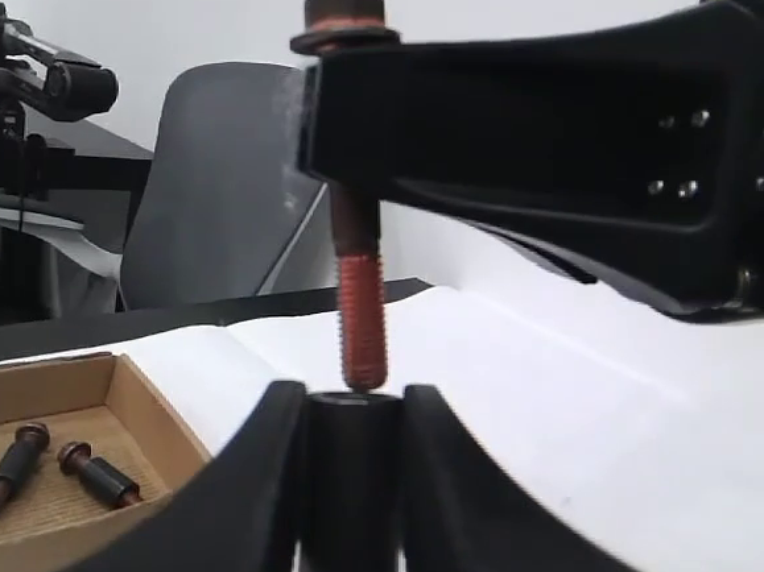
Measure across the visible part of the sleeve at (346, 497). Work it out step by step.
True size ≈ 1.5 cm
Edges: (305, 496), (398, 499)
Size in the image = sqrt((398 - 305)^2 + (499 - 496)^2) = 93 px
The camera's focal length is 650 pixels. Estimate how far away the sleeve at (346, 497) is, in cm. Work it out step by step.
Distance = focal length * true size / size in the image = 650 * 1.5 / 93 = 10.5 cm
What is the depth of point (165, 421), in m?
0.414
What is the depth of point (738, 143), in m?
0.106
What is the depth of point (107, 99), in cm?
107.9
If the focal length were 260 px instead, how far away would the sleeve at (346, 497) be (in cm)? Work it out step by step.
Distance = focal length * true size / size in the image = 260 * 1.5 / 93 = 4.2 cm
